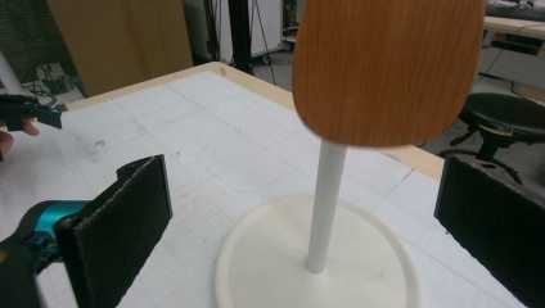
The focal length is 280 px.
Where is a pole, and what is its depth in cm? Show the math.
Location: (324, 205)
Endpoints: (314, 205), (335, 208)
Span in pixels = sqrt((335 - 314)^2 + (208 - 205)^2) = 21 px
Real span ≈ 1.6 cm
Distance = focal length * real span / span in pixels = 280 * 1.6 / 21 = 21.3 cm
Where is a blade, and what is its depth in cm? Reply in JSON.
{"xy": [386, 71], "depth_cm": 14.0}
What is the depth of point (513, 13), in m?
1.212
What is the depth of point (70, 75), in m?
2.137
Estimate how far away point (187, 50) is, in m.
2.044
